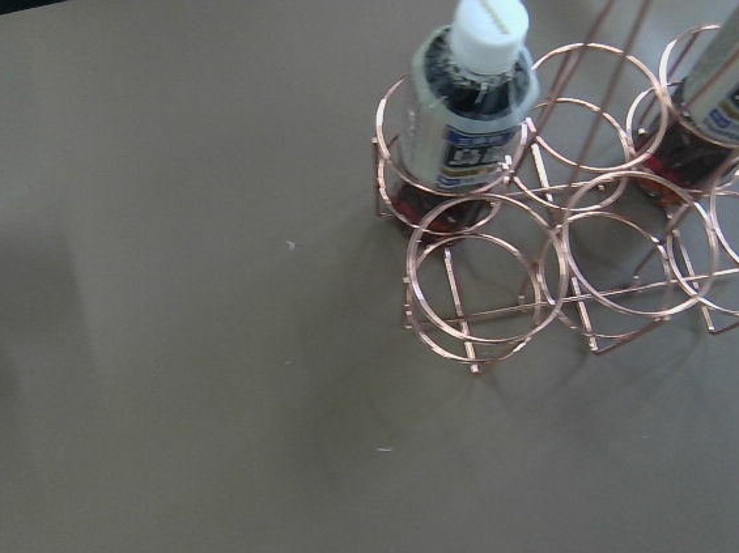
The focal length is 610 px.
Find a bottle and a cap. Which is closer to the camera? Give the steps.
Bottle: pixel (472, 81), depth ≈ 27.0 cm
Cap: pixel (487, 35), depth ≈ 24.5 cm
Comparison: 24.5 < 27.0
Answer: cap
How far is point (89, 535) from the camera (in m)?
0.392
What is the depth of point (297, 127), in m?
0.474
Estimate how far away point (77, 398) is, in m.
0.414
